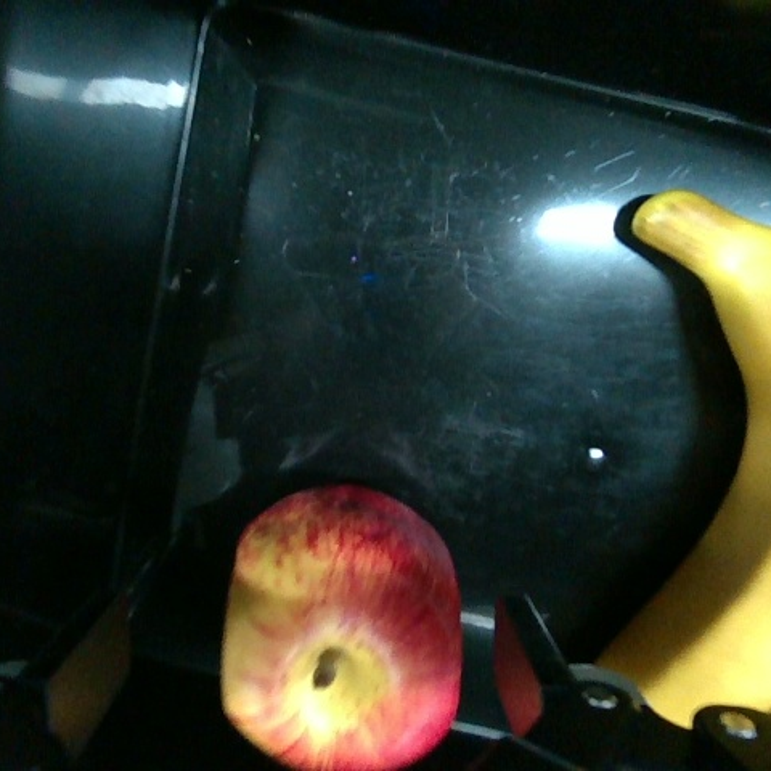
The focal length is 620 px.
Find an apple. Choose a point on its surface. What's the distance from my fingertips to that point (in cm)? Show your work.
Where the fingertips would meet: pixel (311, 627), depth: about 16.4 cm
Apple: pixel (341, 624), depth: about 14.6 cm
Forward = object depth - fingertip depth = 14.6 - 16.4 = -1.8 cm
Right of the fingertips: about 0.8 cm
Down from the fingertips: about -0.8 cm
Straight-line distance = sqrt(forward^2 + right^2 + down^2) = sqrt((-1.8)^2 + 0.8^2 + (-0.8)^2) = 2.1 cm
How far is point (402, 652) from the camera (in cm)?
14.7
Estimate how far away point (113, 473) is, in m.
0.20
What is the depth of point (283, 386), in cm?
20.0
